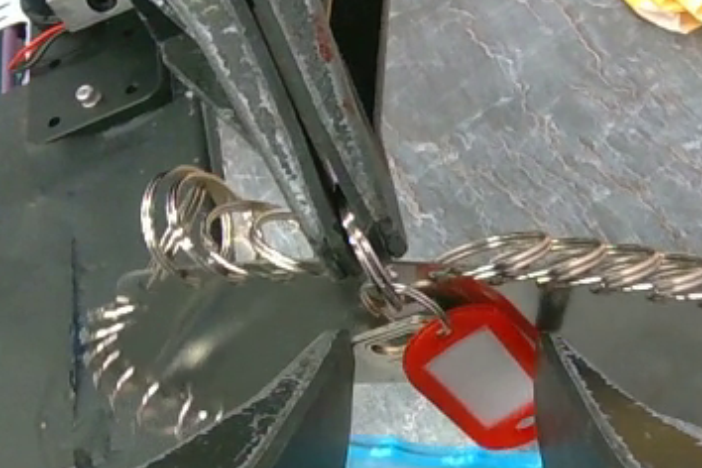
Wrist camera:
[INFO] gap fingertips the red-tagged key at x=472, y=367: 0.6 centimeters
